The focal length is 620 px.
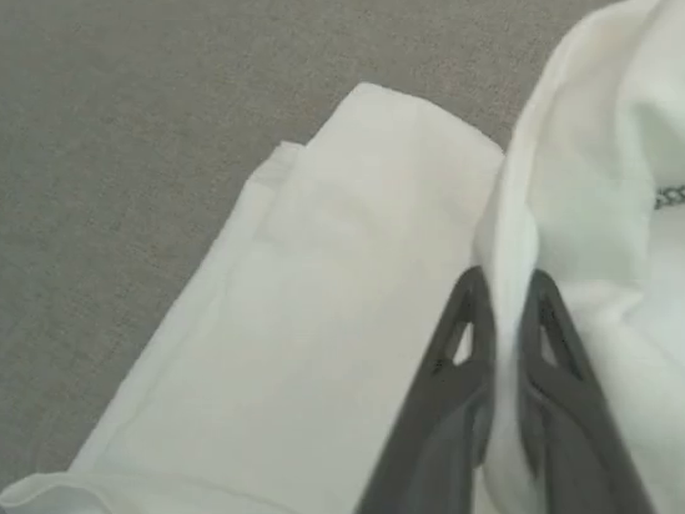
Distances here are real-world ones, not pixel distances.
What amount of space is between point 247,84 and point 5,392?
159 mm

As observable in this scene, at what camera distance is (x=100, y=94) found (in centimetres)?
32.2

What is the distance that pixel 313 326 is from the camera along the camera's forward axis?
0.770 feet

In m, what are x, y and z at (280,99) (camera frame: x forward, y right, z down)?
(0.294, -0.028, -0.073)

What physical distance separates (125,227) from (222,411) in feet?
0.309

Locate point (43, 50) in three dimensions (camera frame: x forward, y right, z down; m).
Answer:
(0.350, -0.152, -0.107)

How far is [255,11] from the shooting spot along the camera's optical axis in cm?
33.0

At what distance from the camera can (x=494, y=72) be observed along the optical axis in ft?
0.906

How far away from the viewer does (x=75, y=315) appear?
26.5 centimetres

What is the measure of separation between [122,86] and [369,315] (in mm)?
178

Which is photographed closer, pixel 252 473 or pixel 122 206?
pixel 252 473

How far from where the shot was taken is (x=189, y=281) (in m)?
0.260

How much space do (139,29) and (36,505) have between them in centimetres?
23.0

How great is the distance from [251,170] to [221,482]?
125mm

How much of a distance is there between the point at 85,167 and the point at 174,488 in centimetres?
15.1

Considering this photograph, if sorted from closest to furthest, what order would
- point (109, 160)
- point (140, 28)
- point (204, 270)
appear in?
point (204, 270)
point (109, 160)
point (140, 28)

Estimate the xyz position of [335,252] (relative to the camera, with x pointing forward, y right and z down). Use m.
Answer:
(0.246, -0.002, -0.002)

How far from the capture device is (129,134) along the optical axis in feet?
0.995

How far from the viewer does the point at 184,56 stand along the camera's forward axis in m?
0.322

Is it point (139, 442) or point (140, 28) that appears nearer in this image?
point (139, 442)

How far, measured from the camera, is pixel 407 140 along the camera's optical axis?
0.851 ft

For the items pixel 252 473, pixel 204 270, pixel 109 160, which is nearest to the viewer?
pixel 252 473

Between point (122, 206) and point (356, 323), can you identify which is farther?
point (122, 206)
